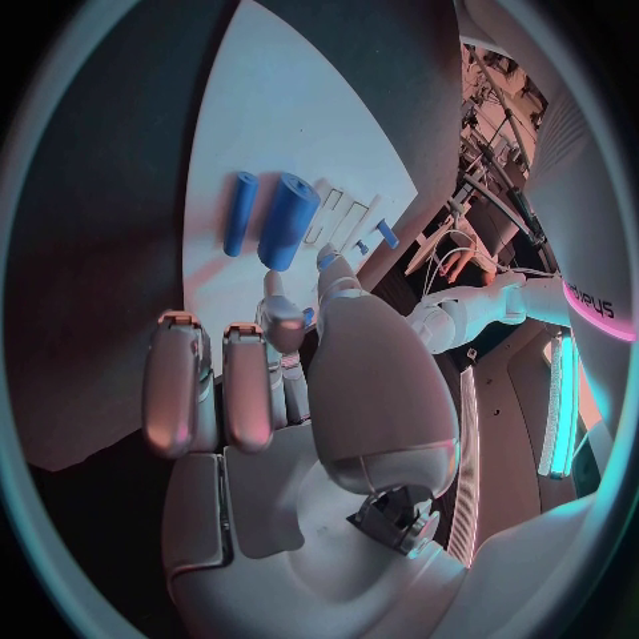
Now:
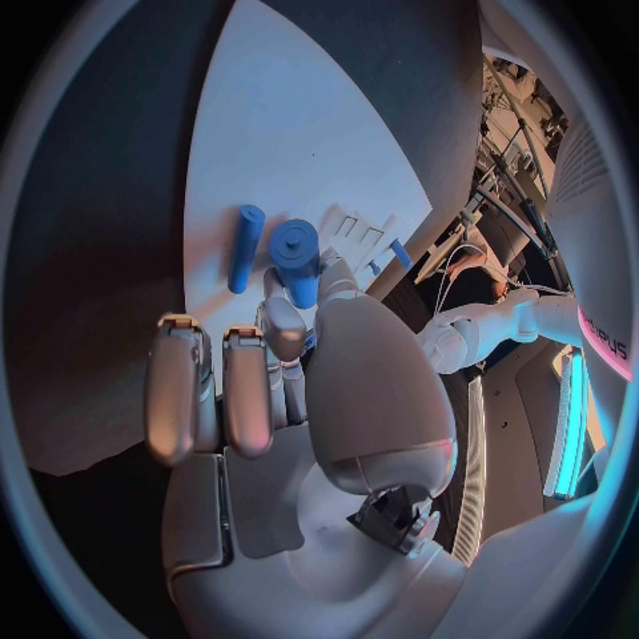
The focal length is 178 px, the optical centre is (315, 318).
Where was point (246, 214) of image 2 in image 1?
[243, 178]
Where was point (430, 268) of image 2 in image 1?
[420, 259]
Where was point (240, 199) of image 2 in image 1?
[238, 168]
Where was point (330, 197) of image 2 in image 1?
[318, 172]
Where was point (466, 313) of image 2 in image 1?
[453, 294]
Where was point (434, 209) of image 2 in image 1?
[420, 194]
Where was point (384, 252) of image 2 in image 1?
[371, 232]
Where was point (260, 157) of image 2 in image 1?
[256, 131]
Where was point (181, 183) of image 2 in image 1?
[188, 149]
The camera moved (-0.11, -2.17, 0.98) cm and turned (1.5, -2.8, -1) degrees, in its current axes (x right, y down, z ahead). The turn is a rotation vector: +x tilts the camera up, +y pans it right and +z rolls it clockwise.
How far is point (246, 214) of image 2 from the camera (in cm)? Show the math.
Match in image 1: (243, 178)
Lens distortion: too large to triangulate
Estimated depth ≈ 8.4 cm
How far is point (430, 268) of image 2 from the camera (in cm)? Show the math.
Match in image 1: (420, 259)
Lens distortion: too large to triangulate
Estimated depth ≈ 150.0 cm
